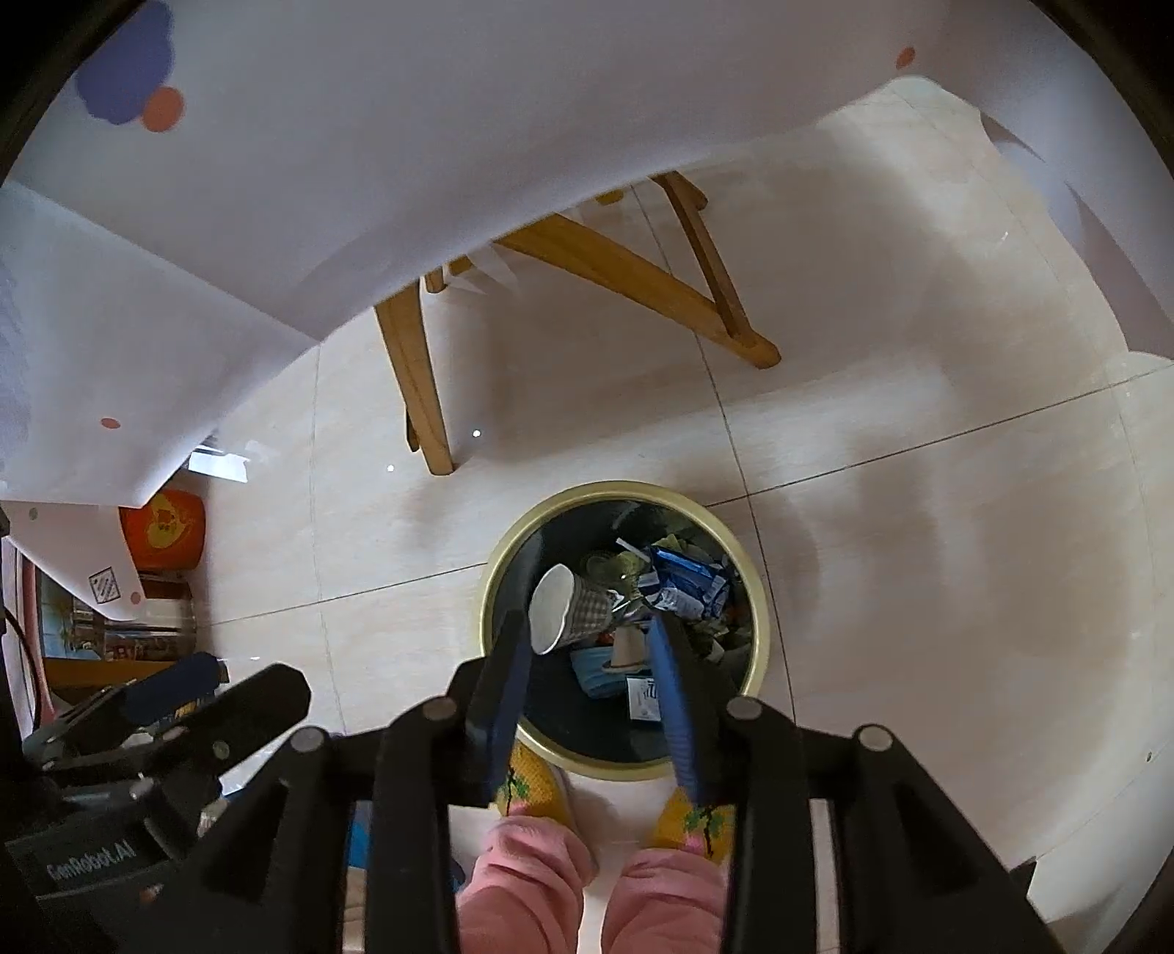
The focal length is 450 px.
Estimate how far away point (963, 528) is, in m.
0.449
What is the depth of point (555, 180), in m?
0.091
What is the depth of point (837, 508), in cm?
51.4
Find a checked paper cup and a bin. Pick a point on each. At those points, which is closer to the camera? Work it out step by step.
Checked paper cup: at (564, 609), depth ≈ 43.2 cm
Bin: at (622, 489), depth ≈ 34.5 cm
Compare the depths: 34.5 < 43.2
Answer: bin
